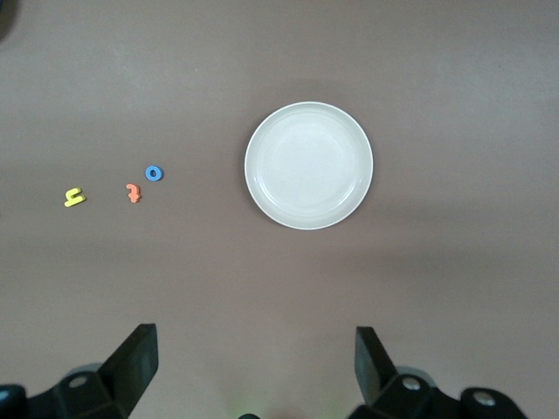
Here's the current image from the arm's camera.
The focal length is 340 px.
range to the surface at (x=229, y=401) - 660 mm.
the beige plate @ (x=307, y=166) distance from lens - 546 mm.
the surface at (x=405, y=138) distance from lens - 537 mm.
